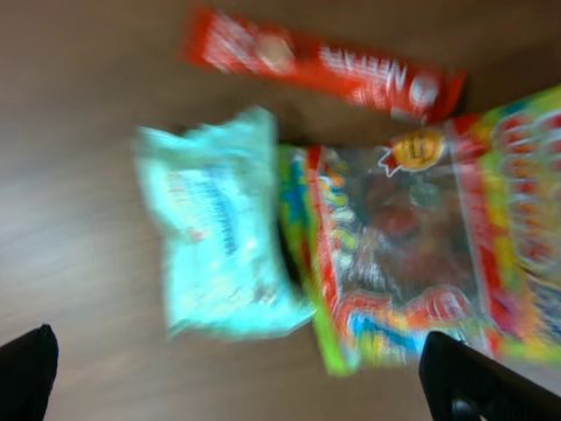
### Width of the red packet near 396,85 please. Tell me briefly.
The width across the red packet near 396,85 works out to 1.1 in.

### If you measured the red packet near 396,85 with a tape, what would you get along its longest side? Tell me briefly.
The longest visible dimension of the red packet near 396,85 is 6.6 in.

